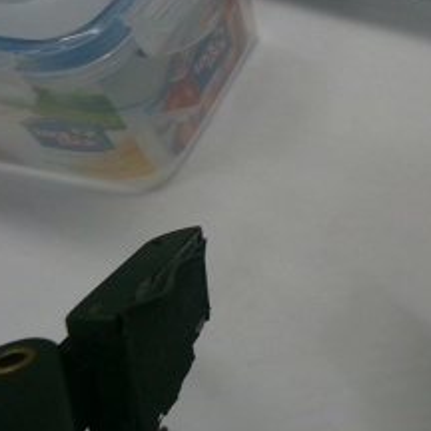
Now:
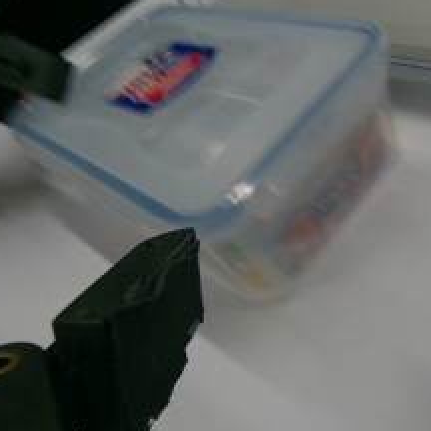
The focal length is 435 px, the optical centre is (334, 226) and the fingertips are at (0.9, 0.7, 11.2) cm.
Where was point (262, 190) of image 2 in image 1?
[142, 12]
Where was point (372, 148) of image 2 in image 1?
[235, 18]
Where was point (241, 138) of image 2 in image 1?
out of view
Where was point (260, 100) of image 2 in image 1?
out of view
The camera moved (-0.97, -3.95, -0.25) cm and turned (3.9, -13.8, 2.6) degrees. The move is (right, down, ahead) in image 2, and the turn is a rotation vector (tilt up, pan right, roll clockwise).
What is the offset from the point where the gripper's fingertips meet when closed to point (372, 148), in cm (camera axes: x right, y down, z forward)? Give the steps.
Match in image 1: (235, 18)
Lens distortion: small
With the camera's turn undone = (235, 18) rotated by (-3.9, 13.8, -2.6) degrees = (335, 60)
Disparity in y = 60 - 148 = -88 px
Pixels from centre = 60 - 226 = -166 px
Depth = (focal length * move down - pixels from centre * move ahead) / disparity = (435 * (-3.95) - (-166) * (-0.25)) / (-88) = (-1718.25 - 41.5) / (-88) = -1759.75 / (-88) = 20.0 cm
Right of the camera = (x - centre x) * depth / focal length = (372 - 334) * 20.0 / 435 = 1.7 cm
Down from the camera = (y - centre y) * depth / focal length = (148 - 226) * 20.0 / 435 = -3.6 cm
From the fingertips = (right, down, depth) - fingertips = (1.7, -3.6, 20.0) - (0.9, 0.7, 11.2) = (0.8, -4.3, 8.8) cm
Between the fingers? no
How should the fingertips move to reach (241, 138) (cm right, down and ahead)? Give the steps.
Match in image 1: out of view, so can't triangulate
Depth ~ 16.6 cm
Right of the camera = (x - centre x) * depth / focal length = (241 - 334) * 16.6 / 435 = -3.5 cm
Down from the camera = (y - centre y) * depth / focal length = (138 - 226) * 16.6 / 435 = -3.4 cm
From the fingertips = (right, down, depth) - fingertips = (-3.5, -3.4, 16.6) - (0.9, 0.7, 11.2) = (-4.4, -4.1, 5.4) cm
Between the fingers? no
